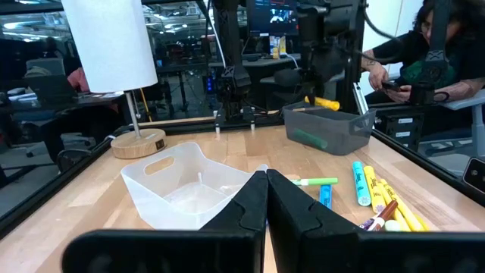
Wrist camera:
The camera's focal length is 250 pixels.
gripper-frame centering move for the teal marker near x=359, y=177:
18.9 cm right and 15.1 cm down
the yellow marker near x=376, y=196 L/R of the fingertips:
right
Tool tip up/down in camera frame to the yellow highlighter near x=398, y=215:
down
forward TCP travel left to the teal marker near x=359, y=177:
28.1 cm
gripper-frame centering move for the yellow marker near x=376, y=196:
19.3 cm right and 15.7 cm down
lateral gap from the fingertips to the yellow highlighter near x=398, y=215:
20.2 cm right
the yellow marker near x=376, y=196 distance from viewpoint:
37.7 cm
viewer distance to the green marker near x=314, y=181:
41.3 cm
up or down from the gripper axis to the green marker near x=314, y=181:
down
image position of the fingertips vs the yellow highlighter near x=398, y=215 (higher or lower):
higher
